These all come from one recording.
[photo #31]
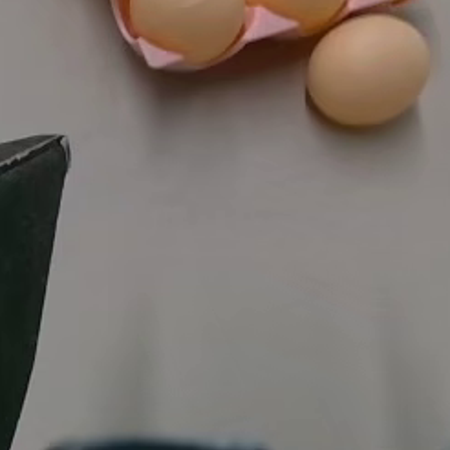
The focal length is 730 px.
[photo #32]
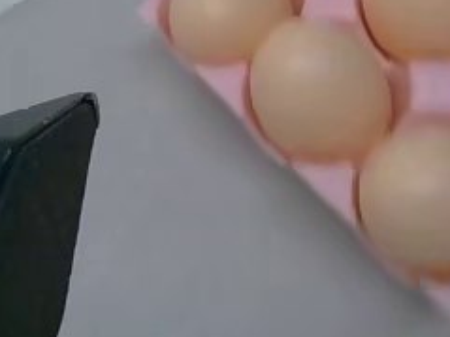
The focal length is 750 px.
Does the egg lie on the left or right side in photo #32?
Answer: right
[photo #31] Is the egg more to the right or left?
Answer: right
